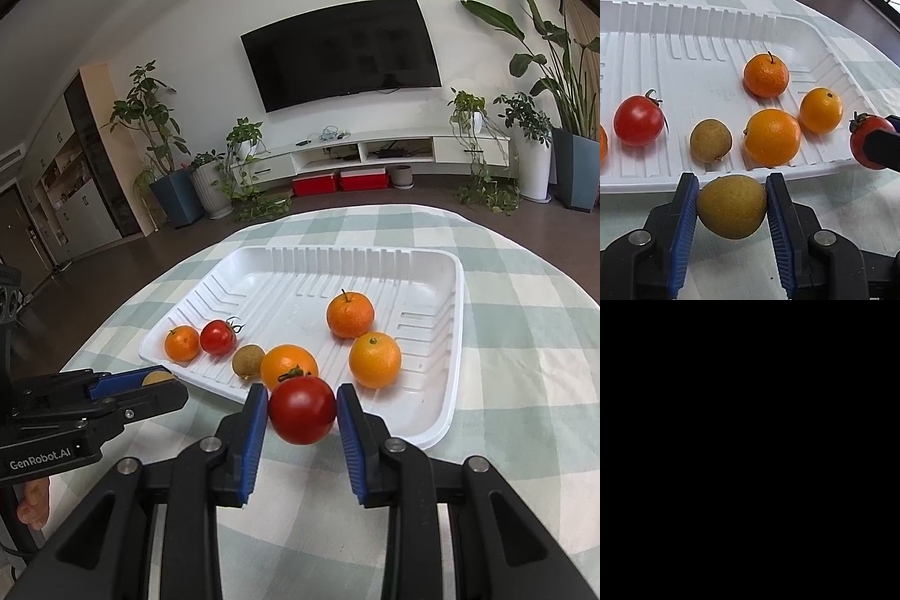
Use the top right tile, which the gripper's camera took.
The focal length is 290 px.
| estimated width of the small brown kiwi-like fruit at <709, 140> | 1.1 in |
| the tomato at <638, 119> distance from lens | 7.1 in |
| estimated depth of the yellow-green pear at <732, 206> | 4.2 in |
